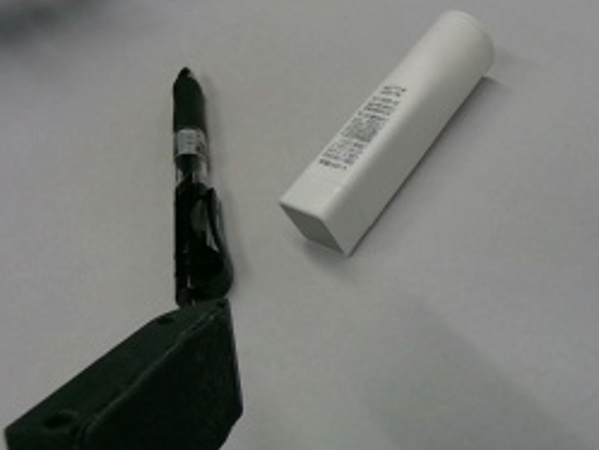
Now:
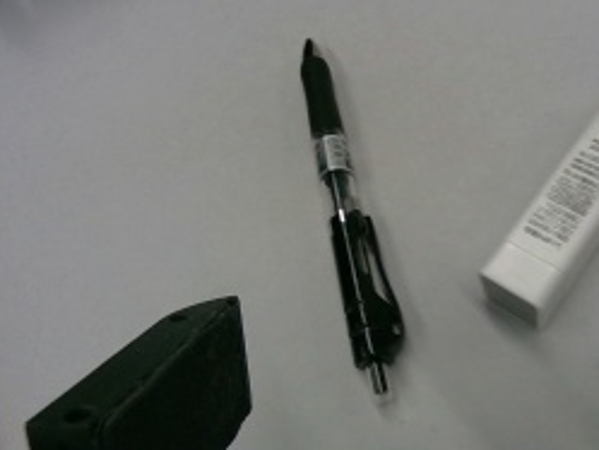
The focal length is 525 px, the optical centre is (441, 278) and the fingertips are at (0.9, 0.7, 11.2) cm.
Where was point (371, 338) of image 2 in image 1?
[191, 275]
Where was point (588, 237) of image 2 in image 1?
[374, 160]
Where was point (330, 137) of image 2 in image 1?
[186, 131]
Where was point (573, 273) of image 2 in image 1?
[372, 198]
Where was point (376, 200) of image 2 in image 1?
[225, 179]
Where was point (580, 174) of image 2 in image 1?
[371, 113]
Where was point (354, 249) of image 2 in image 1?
[191, 210]
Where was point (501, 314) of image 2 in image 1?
[318, 249]
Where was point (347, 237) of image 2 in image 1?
[186, 201]
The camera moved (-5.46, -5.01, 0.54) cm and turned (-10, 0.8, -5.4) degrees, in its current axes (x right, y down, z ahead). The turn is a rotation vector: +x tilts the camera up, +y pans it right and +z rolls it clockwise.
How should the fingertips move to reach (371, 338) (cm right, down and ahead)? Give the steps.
Match in image 1: (191, 275)
Lens distortion: small
Without the rotation = (191, 275) rotated by (10, -0.8, 5.4) degrees = (183, 157)
Shift in x = 183 - 371 = -188 px
Pixels from centre = 183 - 441 = -258 px
Depth = (focal length * move right - pixels from centre * move ahead) / shift = (525 * (-5.46) - (-258) * 0.54) / (-188) = (-2866.5 - (-139.32)) / (-188) = -2727.18 / (-188) = 14.5 cm
Right of the camera = (x - centre x) * depth / focal length = (371 - 441) * 14.5 / 525 = -1.9 cm
Down from the camera = (y - centre y) * depth / focal length = (338 - 278) * 14.5 / 525 = 1.7 cm
From the fingertips = (right, down, depth) - fingertips = (-1.9, 1.7, 14.5) - (0.9, 0.7, 11.2) = (-2.8, 1.0, 3.3) cm
If I closed now, would that point be between the fingertips? no
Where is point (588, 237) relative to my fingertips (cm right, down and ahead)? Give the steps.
Match in image 1: (374, 160)
Lens distortion: small
Without the rotation = (374, 160) rotated by (10, -0.8, 5.4) degrees = (379, 52)
Shift in x = 379 - 588 = -209 px
Pixels from centre = 379 - 441 = -62 px
Depth = (focal length * move right - pixels from centre * move ahead) / shift = (525 * (-5.46) - (-62) * 0.54) / (-209) = (-2866.5 - (-33.48)) / (-209) = -2833.02 / (-209) = 13.6 cm
Right of the camera = (x - centre x) * depth / focal length = (588 - 441) * 13.6 / 525 = 3.8 cm
Down from the camera = (y - centre y) * depth / focal length = (237 - 278) * 13.6 / 525 = -1.1 cm
From the fingertips = (right, down, depth) - fingertips = (3.8, -1.1, 13.6) - (0.9, 0.7, 11.2) = (2.9, -1.8, 2.4) cm
If I closed now, would that point be between the fingertips? no
